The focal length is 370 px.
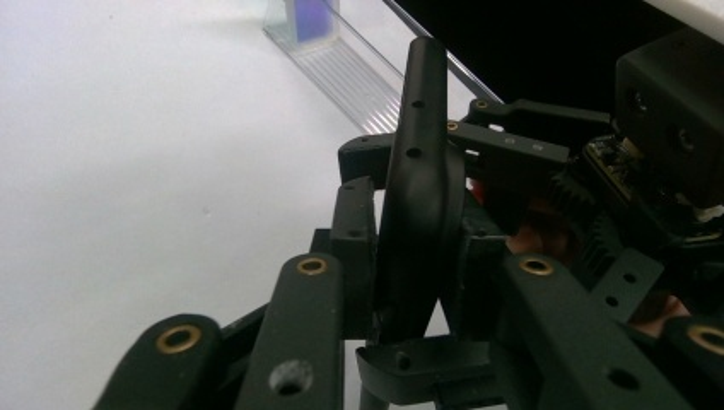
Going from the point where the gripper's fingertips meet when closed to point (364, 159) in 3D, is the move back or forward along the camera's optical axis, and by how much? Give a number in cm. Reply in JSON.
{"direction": "forward", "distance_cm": 3.6}

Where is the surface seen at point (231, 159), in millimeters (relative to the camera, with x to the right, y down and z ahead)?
(-99, -35, 281)

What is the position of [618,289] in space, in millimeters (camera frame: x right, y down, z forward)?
(69, 23, 99)

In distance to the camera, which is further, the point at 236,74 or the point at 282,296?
the point at 236,74

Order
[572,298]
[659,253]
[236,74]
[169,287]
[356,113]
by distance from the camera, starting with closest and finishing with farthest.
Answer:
[572,298] → [659,253] → [169,287] → [236,74] → [356,113]

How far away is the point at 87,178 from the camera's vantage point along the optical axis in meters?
0.227

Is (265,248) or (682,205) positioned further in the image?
(265,248)

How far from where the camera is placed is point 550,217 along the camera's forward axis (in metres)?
0.161

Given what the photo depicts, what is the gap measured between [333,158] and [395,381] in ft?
0.839

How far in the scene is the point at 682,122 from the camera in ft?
0.349

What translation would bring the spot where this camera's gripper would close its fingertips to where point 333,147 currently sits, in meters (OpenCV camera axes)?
(-0.035, -0.054, 0.223)

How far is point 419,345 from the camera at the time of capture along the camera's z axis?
92mm

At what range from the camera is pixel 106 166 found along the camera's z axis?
0.236 meters

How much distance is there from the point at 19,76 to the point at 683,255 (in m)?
0.361

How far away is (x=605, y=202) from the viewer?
0.126 m

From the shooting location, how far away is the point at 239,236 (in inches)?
9.80

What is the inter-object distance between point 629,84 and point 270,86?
28.9cm

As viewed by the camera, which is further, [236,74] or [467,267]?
[236,74]

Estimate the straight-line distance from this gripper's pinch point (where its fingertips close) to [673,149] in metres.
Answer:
0.088

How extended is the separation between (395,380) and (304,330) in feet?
0.141

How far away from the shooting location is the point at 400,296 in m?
0.084

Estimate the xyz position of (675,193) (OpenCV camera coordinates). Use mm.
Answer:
(99, -4, 116)

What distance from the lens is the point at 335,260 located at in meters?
0.073

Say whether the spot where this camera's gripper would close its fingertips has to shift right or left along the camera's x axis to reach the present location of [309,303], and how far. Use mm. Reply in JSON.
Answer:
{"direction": "left", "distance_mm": 18}

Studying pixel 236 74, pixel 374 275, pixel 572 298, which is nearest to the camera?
pixel 572 298

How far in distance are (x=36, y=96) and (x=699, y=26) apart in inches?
13.29

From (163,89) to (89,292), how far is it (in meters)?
0.166
